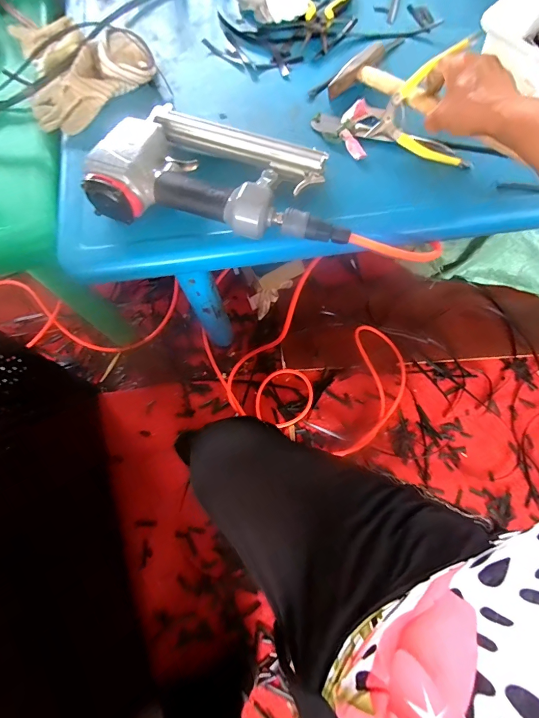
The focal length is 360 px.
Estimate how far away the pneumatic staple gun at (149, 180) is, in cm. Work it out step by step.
Edge pixels: (88, 200), (350, 232)
Actual size ≈ 29.4 cm
Size in the image = √((350 − 88)² + (232 − 200)²) = 264 px
Distance from the camera = focal length × actual size / size in the image = 360 × 29.4 / 264 = 40.1 cm
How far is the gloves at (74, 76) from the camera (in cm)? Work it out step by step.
Edge pixels: (24, 57), (153, 57)
Actual size ≈ 16.9 cm
Size in the image = 153 − 24 = 129 px
Distance from the camera = focal length × actual size / size in the image = 360 × 16.9 / 129 = 47.2 cm
